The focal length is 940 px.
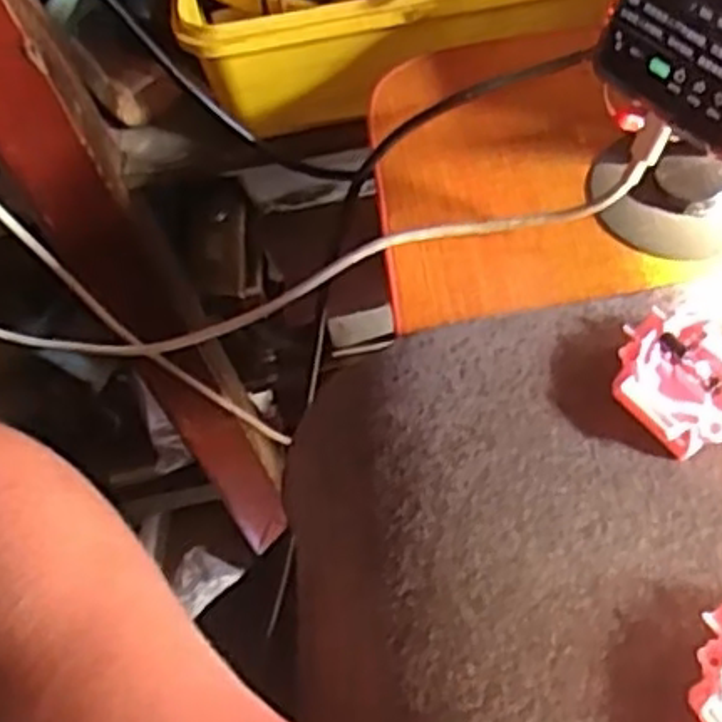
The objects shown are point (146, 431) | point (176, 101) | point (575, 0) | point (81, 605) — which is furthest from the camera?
point (146, 431)

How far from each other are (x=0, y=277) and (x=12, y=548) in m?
0.447

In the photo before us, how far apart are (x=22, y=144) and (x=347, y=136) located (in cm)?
16.6

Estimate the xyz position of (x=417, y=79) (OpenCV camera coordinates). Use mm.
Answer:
(29, -139, 458)

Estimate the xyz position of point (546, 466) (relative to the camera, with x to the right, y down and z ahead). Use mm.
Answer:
(61, 34, 302)

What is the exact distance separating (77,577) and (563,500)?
149 millimetres

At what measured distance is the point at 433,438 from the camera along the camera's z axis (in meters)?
0.318

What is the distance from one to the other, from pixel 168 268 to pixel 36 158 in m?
0.105

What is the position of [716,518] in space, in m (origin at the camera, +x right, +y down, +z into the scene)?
(0.110, 0.049, 0.281)

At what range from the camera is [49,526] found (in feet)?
1.044

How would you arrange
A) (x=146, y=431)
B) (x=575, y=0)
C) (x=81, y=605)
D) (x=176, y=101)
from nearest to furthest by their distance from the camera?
(x=81, y=605), (x=575, y=0), (x=176, y=101), (x=146, y=431)

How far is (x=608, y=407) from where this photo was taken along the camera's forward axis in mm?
310

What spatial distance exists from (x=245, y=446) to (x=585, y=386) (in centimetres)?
44.3

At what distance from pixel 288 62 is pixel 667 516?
1.033 ft

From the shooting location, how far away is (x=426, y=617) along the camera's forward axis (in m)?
0.284

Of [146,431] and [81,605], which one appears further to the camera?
[146,431]

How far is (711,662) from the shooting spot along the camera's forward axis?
0.807 ft

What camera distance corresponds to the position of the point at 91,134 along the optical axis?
516 mm

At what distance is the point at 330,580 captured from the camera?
31.8 cm

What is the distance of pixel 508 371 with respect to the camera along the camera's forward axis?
1.068ft

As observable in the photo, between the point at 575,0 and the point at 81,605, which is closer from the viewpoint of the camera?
the point at 81,605

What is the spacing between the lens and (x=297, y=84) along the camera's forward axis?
501 mm
